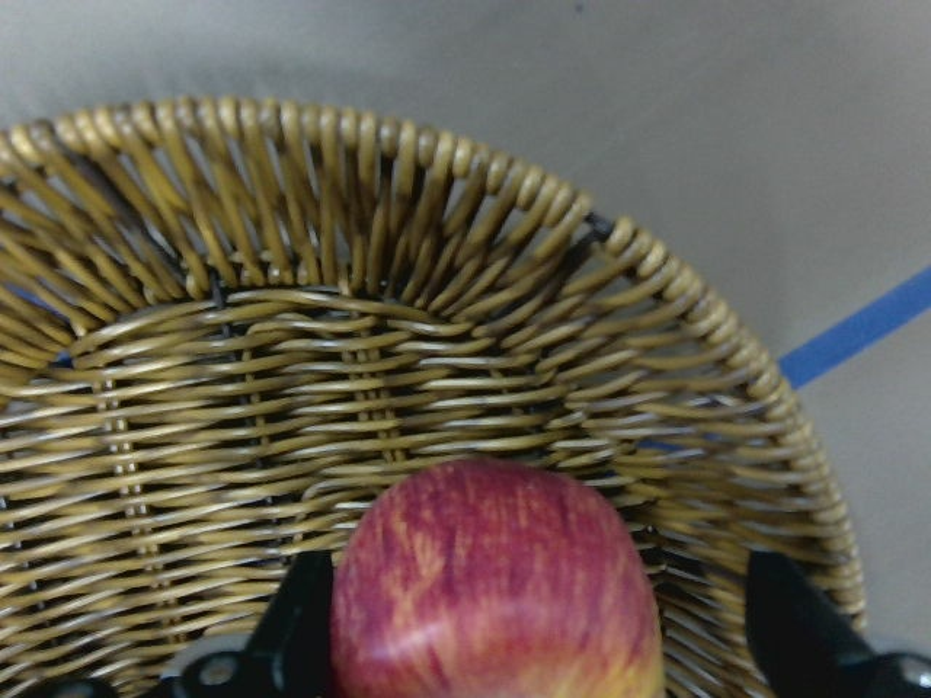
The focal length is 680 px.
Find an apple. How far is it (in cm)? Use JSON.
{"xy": [495, 582], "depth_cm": 11.3}
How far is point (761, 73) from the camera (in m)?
0.16
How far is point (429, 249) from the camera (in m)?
0.15
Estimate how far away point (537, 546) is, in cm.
11.7
